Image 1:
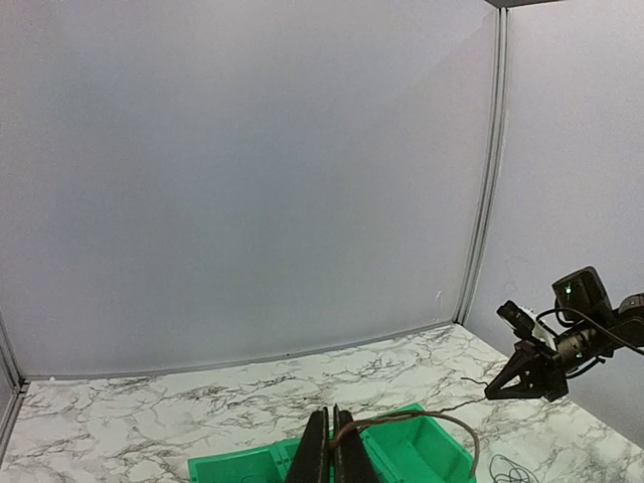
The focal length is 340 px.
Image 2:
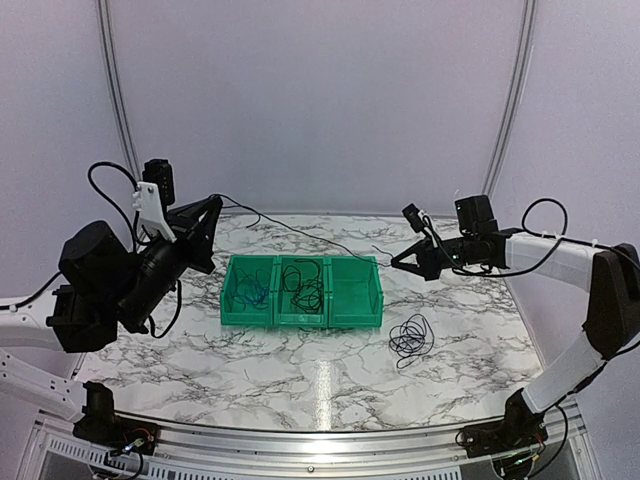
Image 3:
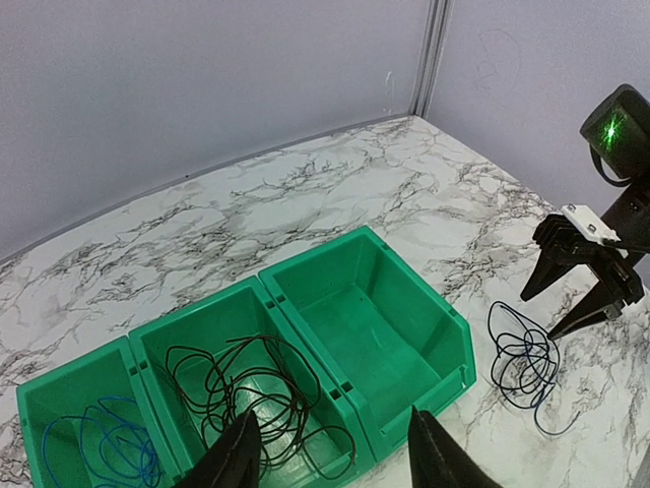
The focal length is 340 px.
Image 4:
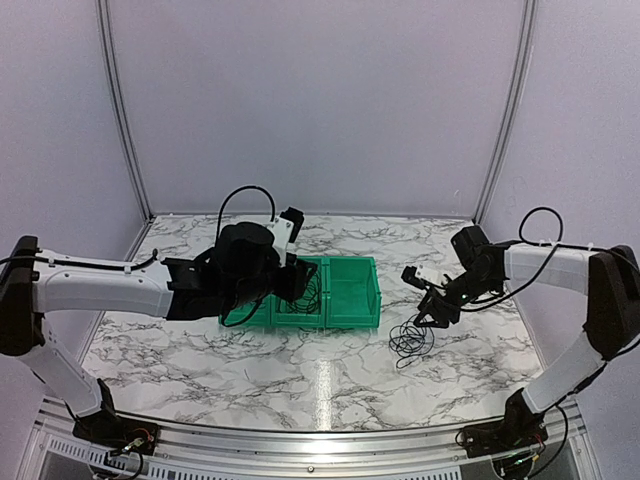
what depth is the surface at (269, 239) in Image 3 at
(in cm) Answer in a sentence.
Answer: The camera sees the surface at (269, 239) in Image 3 at a depth of 42.6 cm.
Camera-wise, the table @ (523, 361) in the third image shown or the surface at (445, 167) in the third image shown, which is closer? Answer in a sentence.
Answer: Between the table @ (523, 361) in the third image shown and the surface at (445, 167) in the third image shown, the one that comes first in depth is the table @ (523, 361) in the third image shown.
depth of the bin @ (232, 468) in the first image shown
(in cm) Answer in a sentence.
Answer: The bin @ (232, 468) in the first image shown lies at roughly 37.3 cm from the camera.
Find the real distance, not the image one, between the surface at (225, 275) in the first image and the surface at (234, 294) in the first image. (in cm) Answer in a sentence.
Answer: The direct distance between the surface at (225, 275) in the first image and the surface at (234, 294) in the first image works out to 4.7 cm.
